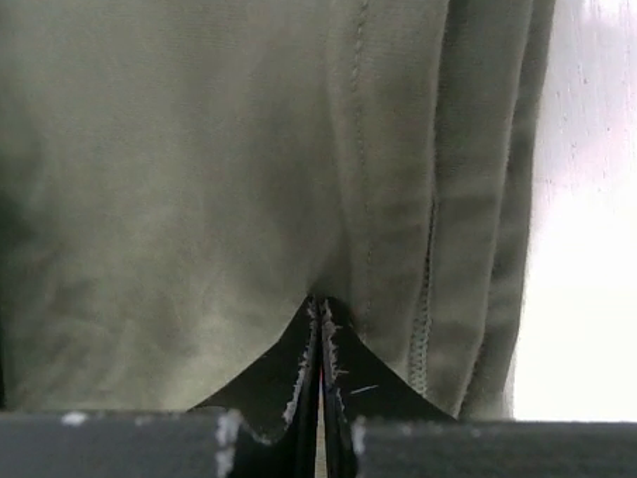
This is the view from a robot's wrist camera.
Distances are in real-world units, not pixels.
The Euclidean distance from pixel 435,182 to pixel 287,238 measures 46 mm.
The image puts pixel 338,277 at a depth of 154 mm.
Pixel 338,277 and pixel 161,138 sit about 72 mm from each other.
